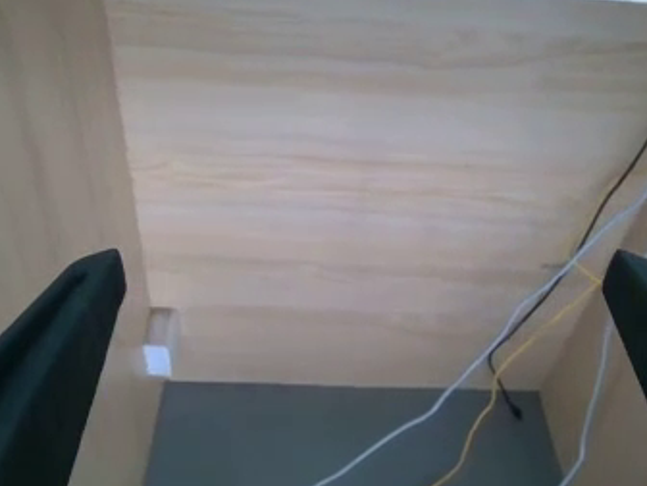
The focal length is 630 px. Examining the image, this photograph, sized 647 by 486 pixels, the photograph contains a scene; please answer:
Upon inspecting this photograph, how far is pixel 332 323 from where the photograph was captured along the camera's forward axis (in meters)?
1.077

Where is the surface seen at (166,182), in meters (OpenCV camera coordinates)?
(-0.208, -0.077, 0.886)

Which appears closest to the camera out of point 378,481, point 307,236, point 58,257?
point 58,257

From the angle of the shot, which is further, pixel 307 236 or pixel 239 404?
pixel 239 404

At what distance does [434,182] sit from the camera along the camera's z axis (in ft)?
2.956

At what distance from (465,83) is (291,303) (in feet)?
1.423

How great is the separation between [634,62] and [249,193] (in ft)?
1.652

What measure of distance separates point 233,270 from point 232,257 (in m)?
0.028

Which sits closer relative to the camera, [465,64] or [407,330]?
[465,64]

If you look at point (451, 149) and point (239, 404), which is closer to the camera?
point (451, 149)

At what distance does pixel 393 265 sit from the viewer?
99.8 cm

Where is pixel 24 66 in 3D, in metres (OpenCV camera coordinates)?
(-0.233, -0.136, 0.527)

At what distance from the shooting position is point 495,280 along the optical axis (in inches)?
40.45

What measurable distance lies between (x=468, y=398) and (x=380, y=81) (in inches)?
25.40

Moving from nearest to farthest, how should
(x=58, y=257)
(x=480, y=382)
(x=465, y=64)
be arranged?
(x=58, y=257) < (x=465, y=64) < (x=480, y=382)

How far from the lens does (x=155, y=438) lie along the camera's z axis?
1085mm

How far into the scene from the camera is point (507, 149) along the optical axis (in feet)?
2.860

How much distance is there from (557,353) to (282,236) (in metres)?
0.549

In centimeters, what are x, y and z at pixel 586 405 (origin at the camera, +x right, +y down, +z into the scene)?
(42.9, 26.7, 104.3)

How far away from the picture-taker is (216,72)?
0.789 metres

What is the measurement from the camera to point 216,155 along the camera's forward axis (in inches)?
33.99

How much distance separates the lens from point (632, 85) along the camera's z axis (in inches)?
32.18

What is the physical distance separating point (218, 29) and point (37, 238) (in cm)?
33.3
